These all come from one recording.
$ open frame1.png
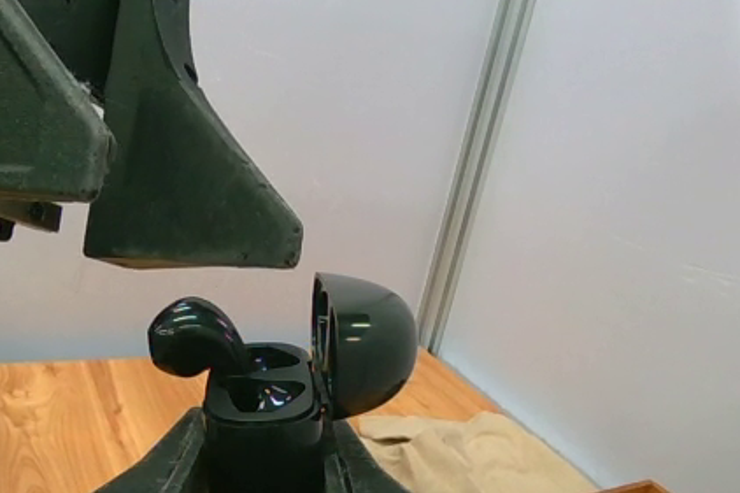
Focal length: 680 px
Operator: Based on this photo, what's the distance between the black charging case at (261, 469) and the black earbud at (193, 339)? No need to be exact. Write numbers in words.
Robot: One inch.
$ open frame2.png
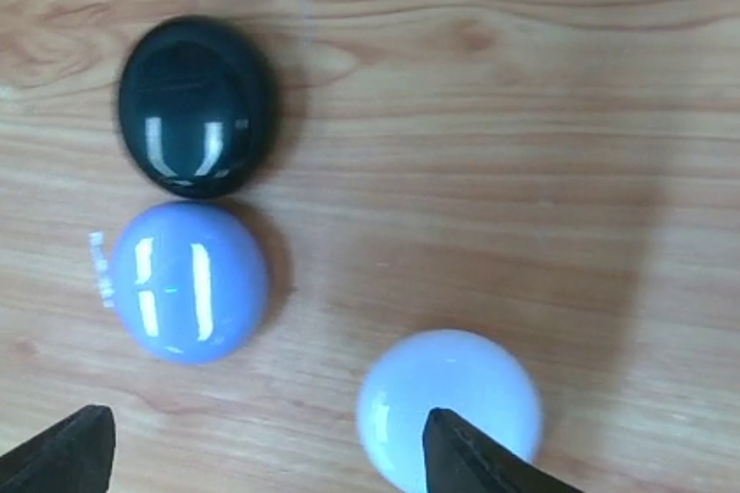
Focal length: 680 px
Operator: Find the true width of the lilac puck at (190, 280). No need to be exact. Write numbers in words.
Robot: Two inches.
